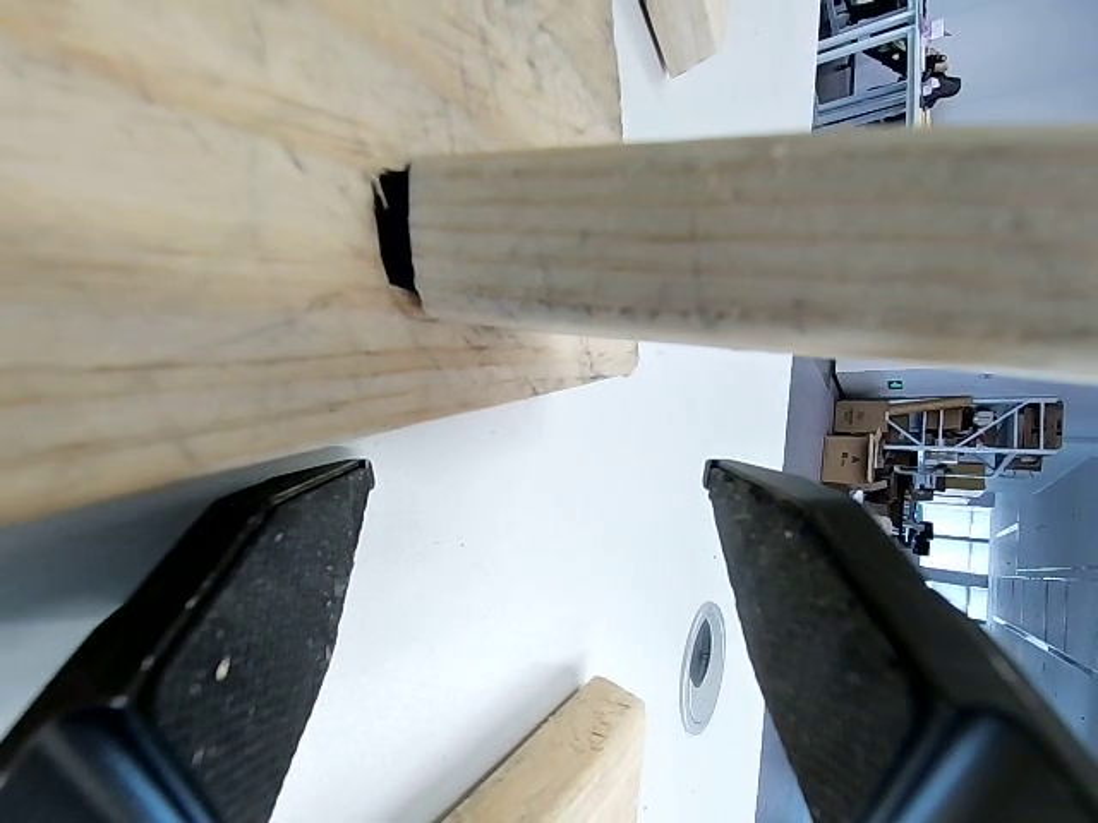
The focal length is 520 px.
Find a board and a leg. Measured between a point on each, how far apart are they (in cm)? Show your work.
Board: pixel (225, 208), depth ≈ 5.3 cm
Leg: pixel (755, 249), depth ≈ 5.3 cm
Offset across the image ≈ 5.4 cm
Depth offset = 5.3 - 5.3 = 0.0 cm
Distance = √(offset across the image² + depth offset²) = √(5.4² + 0.0²) = 5.4 cm
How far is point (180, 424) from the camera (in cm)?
5.1
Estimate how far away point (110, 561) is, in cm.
6.7
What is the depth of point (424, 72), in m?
0.073
